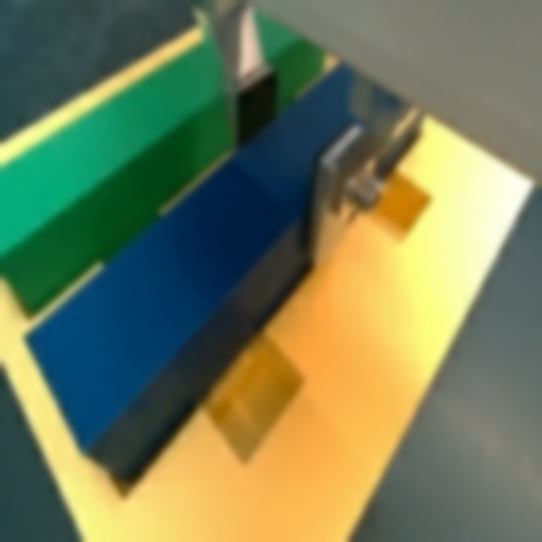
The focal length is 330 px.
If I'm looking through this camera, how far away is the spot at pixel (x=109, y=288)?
around 10 cm

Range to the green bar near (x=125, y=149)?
around 15 cm

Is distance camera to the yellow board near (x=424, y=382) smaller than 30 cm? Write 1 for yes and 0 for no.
1

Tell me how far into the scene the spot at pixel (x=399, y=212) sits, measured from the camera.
around 19 cm

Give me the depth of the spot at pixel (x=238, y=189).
around 12 cm

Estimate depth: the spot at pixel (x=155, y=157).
around 15 cm

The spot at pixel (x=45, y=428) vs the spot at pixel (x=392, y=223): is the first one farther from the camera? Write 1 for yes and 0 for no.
0

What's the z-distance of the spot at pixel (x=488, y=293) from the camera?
around 21 cm

